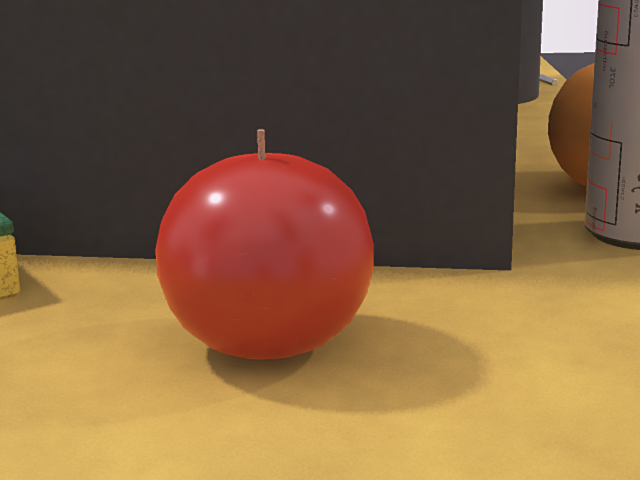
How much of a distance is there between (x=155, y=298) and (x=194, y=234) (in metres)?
0.099

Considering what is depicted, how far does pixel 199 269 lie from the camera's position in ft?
1.203

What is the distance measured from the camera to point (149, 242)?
504 mm

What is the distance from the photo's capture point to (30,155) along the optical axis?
1.637ft

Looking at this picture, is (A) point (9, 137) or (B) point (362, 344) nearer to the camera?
(B) point (362, 344)

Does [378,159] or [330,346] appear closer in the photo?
[330,346]

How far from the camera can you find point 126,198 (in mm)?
499

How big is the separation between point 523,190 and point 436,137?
14.7 cm

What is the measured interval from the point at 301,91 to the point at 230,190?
0.113 m

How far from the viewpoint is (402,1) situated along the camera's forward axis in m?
0.453

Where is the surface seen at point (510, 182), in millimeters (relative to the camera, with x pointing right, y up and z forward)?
(82, 25, 471)

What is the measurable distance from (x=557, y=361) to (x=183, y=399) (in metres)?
0.134

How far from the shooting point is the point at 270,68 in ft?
1.543

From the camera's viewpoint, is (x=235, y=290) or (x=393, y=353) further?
(x=393, y=353)

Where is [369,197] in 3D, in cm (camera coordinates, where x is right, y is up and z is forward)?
(2.2, 1.9, 48.2)

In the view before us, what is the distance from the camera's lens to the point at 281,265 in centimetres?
36.2

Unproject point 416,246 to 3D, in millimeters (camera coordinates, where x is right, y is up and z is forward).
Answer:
(43, -3, 487)

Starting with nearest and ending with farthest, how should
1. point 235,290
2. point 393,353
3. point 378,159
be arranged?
1. point 235,290
2. point 393,353
3. point 378,159

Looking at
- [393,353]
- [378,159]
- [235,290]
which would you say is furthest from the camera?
[378,159]

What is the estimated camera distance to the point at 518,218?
555mm

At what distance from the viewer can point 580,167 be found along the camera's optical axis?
57.3cm

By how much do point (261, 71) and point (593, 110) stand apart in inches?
6.14

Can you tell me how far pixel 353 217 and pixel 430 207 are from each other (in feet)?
0.346
